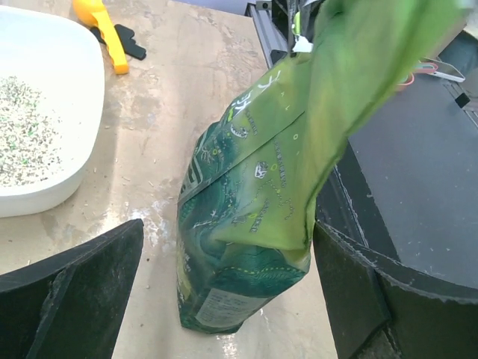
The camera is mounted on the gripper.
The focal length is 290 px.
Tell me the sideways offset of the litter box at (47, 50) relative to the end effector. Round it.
left 26cm
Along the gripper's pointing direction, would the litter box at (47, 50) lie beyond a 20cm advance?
yes
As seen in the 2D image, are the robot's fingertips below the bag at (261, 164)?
yes
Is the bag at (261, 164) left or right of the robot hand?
right
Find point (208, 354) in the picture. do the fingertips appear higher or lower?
higher
